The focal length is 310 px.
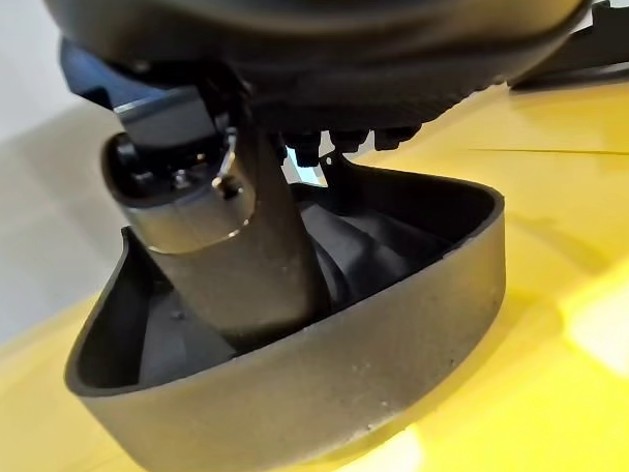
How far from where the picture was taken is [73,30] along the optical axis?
49 millimetres

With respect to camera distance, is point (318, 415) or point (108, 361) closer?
point (318, 415)

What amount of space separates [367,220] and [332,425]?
0.112 metres

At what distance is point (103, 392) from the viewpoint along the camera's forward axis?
0.211 feet

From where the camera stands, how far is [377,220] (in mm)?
158

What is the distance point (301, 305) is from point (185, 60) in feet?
0.160

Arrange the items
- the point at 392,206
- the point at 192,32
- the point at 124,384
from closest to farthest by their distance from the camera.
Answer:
the point at 192,32 < the point at 124,384 < the point at 392,206

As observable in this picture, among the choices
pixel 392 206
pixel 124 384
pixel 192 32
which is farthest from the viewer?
pixel 392 206

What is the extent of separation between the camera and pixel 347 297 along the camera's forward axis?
11.4cm

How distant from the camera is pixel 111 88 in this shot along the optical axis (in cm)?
5.1

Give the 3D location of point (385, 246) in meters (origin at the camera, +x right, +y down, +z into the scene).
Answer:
(0.032, 0.005, 0.140)

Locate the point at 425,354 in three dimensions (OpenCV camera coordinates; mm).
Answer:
(25, 27, 70)

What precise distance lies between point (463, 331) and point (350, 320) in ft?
0.108

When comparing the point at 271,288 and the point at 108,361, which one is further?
the point at 108,361

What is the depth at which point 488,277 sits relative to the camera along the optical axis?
7.9cm

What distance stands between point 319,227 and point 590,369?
0.126 m

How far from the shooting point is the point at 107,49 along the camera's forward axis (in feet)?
0.162

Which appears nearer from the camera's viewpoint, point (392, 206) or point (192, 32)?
point (192, 32)

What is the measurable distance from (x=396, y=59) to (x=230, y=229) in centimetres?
4.0

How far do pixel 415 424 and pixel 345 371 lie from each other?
54mm

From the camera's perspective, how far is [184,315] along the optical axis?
0.149m

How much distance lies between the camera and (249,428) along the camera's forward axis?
6.1cm

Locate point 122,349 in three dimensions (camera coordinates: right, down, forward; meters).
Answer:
(-0.070, 0.041, 0.114)
